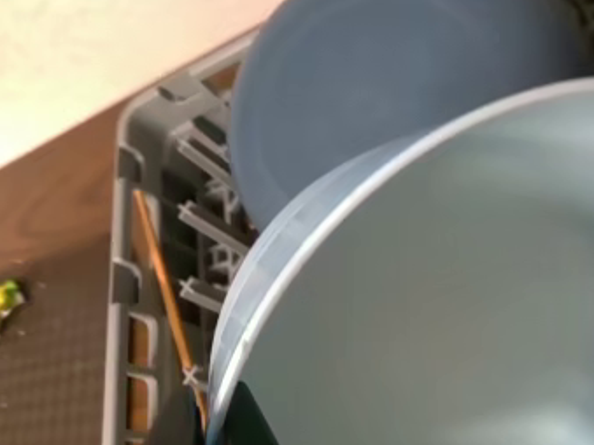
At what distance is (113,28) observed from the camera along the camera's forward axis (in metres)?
0.515

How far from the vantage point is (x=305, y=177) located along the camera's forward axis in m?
0.304

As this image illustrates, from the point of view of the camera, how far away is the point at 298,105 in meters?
0.310

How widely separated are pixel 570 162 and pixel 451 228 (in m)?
0.027

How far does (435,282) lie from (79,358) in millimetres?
426

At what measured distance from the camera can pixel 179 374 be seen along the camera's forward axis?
375 mm

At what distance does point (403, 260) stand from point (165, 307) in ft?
0.916

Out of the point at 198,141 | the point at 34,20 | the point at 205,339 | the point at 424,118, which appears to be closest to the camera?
the point at 424,118

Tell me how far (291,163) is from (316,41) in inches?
2.61

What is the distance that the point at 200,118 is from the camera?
0.439 metres

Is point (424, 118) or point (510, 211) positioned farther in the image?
point (424, 118)

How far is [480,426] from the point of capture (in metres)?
0.154

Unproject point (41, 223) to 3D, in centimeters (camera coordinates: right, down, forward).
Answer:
(-28.3, 0.1, 59.3)

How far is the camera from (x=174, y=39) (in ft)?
1.764

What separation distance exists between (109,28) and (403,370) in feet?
1.553

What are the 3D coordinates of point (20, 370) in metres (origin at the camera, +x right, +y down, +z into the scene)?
(-0.270, 0.146, 0.519)

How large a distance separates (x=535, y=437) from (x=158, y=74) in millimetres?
512

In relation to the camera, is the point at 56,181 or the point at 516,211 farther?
the point at 56,181

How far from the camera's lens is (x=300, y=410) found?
133 millimetres

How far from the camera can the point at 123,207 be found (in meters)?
0.385

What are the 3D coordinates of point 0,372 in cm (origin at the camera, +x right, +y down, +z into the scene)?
(-29.9, 15.2, 53.3)

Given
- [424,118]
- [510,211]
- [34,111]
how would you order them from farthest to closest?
1. [34,111]
2. [424,118]
3. [510,211]

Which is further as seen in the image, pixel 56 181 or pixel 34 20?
pixel 56 181
